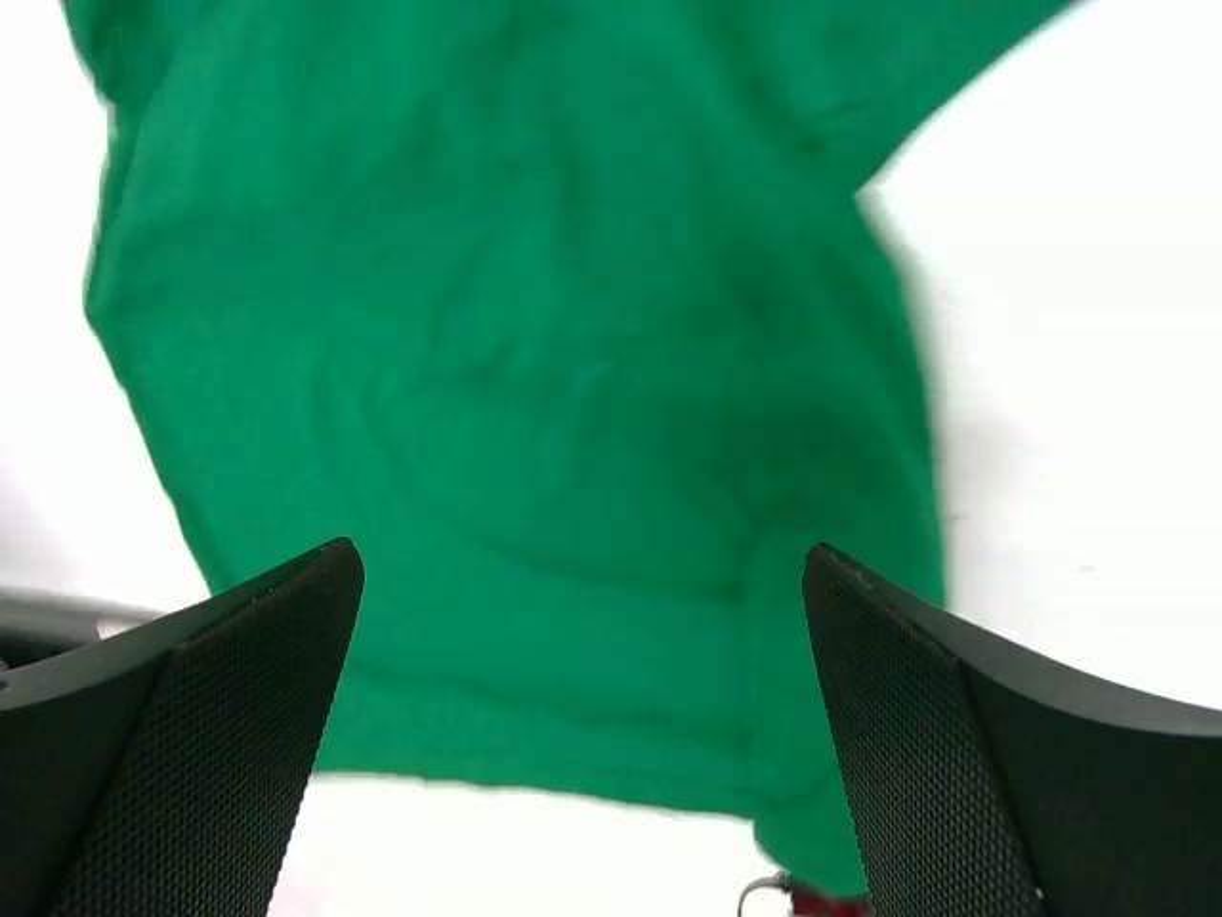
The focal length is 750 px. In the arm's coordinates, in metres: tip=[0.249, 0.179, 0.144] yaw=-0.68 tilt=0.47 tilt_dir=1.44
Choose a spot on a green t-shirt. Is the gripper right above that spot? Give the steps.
Green t-shirt: pixel (510, 295)
Going straight down, the gripper lands at: (696, 340)
Gap right in the picture ≈ -0.069 m
Gap up in the picture ≈ 0.012 m
Picture right, in the arm's axes = (cos(yaw), sin(yaw)) = (cos(-0.68), sin(-0.68)) = (0.778, -0.629)
Picture up, in the arm's axes = (-sin(yaw), cos(yaw)) = (0.629, 0.778)
Move = gap right × picture right + gap up × picture up = -0.069 × (0.778, -0.629) + 0.012 × (0.629, 0.778) = (-0.046, 0.053) m
Target = tip + move = (0.249, 0.179) + (-0.046, 0.053) = (0.203, 0.232) m
Distance to move = √((-0.046)² + 0.053²) = 0.070 m
Lined up (within 0.02 m)? 0.070 ≥ 0.02, so no
